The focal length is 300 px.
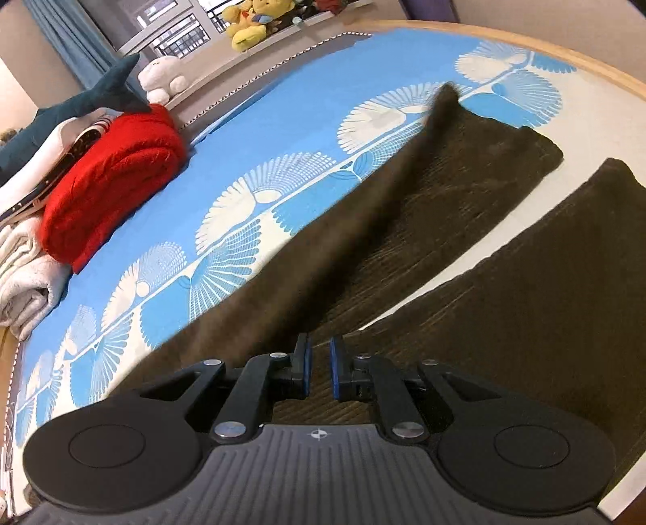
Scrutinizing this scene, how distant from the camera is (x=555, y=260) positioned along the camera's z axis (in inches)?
8.28

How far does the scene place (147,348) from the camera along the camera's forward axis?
1.424 feet

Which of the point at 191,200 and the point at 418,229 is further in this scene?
the point at 191,200

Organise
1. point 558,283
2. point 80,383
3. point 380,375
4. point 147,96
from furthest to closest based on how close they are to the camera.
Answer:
point 147,96 > point 80,383 > point 558,283 > point 380,375

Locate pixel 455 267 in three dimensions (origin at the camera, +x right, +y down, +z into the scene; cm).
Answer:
(13.3, -0.4, 27.8)

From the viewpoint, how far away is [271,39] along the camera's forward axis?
0.996 metres

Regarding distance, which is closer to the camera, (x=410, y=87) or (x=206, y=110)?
(x=410, y=87)

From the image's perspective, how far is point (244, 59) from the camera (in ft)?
3.349

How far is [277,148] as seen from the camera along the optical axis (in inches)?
23.84

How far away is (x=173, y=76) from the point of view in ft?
3.333

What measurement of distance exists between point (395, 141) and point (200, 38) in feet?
6.394

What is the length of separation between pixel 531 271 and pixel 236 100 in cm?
114.5

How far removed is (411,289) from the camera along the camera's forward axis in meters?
0.281

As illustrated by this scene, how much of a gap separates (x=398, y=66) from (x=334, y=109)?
0.752ft

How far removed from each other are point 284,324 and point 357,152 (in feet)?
1.077

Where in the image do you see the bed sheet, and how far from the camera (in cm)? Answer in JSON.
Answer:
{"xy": [250, 133], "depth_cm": 72.2}

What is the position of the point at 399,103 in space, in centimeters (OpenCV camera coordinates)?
(15.7, -33.2, 51.7)

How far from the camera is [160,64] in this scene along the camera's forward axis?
949 millimetres
